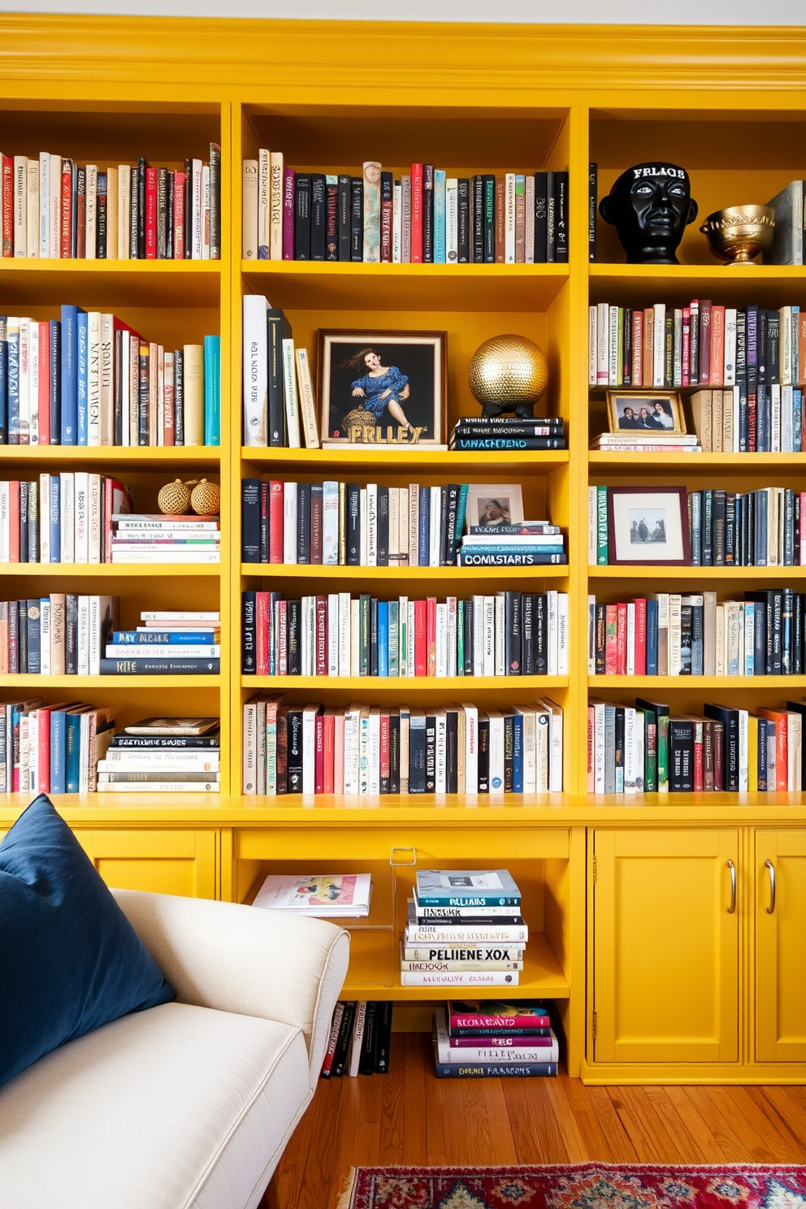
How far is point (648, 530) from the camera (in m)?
2.166
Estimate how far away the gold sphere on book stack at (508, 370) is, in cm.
216.2
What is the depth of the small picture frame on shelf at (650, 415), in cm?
218.9
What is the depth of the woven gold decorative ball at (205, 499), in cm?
218.4
